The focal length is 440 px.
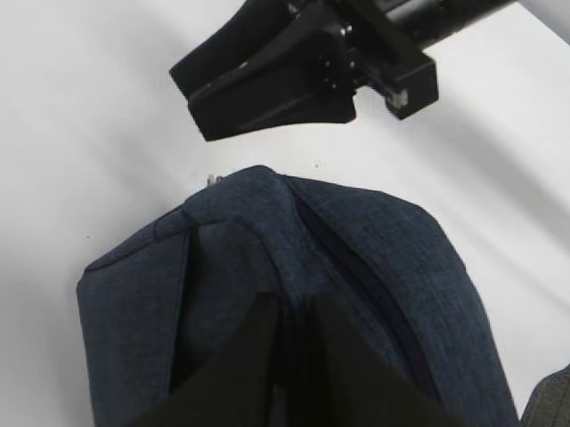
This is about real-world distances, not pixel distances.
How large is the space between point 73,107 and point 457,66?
16.01 inches

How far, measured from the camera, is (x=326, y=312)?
104 mm

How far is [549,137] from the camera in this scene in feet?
1.641

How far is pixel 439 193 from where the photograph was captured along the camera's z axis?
435mm

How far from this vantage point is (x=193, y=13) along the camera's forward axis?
43.7 cm

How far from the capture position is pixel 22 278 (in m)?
0.318

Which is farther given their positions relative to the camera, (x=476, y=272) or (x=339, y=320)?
(x=476, y=272)

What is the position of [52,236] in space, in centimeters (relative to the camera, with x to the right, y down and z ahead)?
(-17.5, 2.8, 33.4)

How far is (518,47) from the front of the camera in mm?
545

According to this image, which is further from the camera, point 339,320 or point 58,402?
point 58,402

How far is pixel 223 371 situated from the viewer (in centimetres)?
7.8

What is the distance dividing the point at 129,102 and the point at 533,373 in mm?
428

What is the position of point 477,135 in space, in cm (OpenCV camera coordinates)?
(20.8, -6.8, 47.6)

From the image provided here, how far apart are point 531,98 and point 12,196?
0.540m

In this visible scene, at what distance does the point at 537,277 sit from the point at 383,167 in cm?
18.1

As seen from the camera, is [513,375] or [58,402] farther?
[513,375]

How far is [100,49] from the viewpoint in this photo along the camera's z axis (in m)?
0.404
